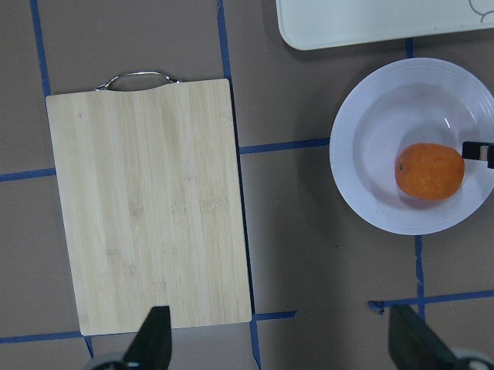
(1) The orange at (429, 169): how far in front of the fingers, along the direction the hand points? I need it in inches. Answer in a sentence.
Solution: The orange at (429, 169) lies ahead of the gripper tips, along the gripper axis, by 10.6 inches.
(2) Left or right: which way must the jaws travel to line up with the orange at (429, 169)? Answer in a sentence.
Solution: To line up with the orange at (429, 169), the gripper must shift right.
(3) Tell me the end-effector-frame translation to the round plate at (417, 99). I need it in inches. Answer in a sentence.
Solution: From the current fingertip position, the round plate at (417, 99) is reached by moving 8.0 inches to the right, 5.3 inches up and 12.6 inches forward.
